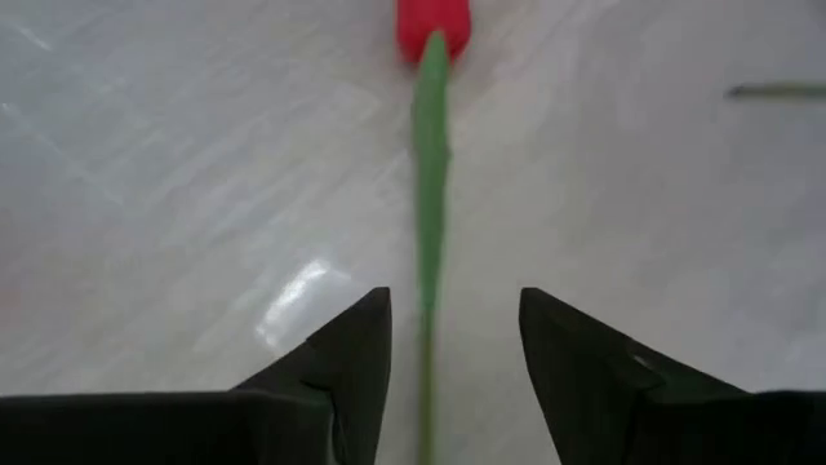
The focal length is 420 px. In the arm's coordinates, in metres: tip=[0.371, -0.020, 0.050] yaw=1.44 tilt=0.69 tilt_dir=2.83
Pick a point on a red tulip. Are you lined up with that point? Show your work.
Red tulip: pixel (433, 26)
Where the gripper would land, going straight down: (423, 330)
Gap right in the image ≈ 0.000 m
Gap up in the image ≈ 0.119 m
Image right, in the arm's axes = (cos(yaw), sin(yaw)) = (cos(1.44), sin(1.44)) = (0.130, 0.991)
Image up, in the arm's axes = (-sin(yaw), cos(yaw)) = (-0.991, 0.130)
Move = gap right · image right + gap up · image up = 0.000 · (0.130, 0.991) + 0.119 · (-0.991, 0.130) = (-0.118, 0.015) m
Goal = tip + move = (0.371, -0.020) + (-0.118, 0.015) = (0.253, -0.005) m
Length of the move = √((-0.118)² + 0.015²) = 0.119 m
Lined up (within 0.02 m)? 0.119 ≥ 0.02, so no
